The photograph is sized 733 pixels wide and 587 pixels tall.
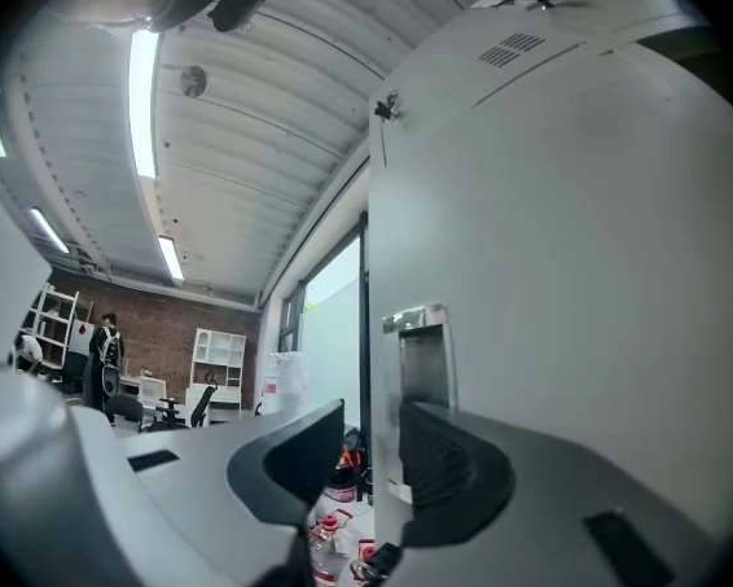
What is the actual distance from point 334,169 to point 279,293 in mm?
2495

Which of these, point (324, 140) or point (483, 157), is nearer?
point (483, 157)

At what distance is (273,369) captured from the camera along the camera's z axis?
1.084 m

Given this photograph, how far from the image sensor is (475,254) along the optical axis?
111mm

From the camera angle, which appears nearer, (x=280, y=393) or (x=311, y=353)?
(x=280, y=393)

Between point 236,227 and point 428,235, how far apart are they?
110.39 inches

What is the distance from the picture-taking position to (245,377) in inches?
132.31

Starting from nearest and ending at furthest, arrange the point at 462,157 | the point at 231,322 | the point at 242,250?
the point at 462,157 < the point at 242,250 < the point at 231,322

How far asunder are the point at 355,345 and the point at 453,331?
4.919ft

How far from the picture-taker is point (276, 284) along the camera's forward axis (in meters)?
3.240

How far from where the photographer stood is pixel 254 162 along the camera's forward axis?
4.903ft

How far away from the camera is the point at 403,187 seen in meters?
0.165

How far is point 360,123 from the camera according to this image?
1.277m

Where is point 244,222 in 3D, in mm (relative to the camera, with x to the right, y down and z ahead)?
(-1516, -895, 2148)

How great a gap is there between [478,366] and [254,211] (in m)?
2.568

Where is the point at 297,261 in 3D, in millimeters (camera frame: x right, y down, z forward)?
(-925, -437, 2527)

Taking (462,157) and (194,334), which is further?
(194,334)

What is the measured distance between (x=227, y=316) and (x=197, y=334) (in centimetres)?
69.7

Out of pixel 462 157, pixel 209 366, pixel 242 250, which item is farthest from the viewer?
pixel 209 366

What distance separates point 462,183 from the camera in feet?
0.409

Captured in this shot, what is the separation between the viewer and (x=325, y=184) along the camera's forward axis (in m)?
1.751

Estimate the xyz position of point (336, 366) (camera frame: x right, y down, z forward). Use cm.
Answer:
(-28.5, 66.9, 172.1)

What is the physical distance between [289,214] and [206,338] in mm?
3023
